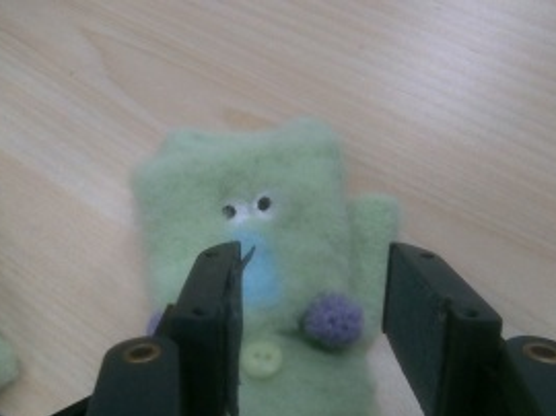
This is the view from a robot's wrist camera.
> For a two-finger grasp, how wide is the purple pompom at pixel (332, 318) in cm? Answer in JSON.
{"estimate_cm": 1.6}
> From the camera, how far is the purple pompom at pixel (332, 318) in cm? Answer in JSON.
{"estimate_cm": 12.2}
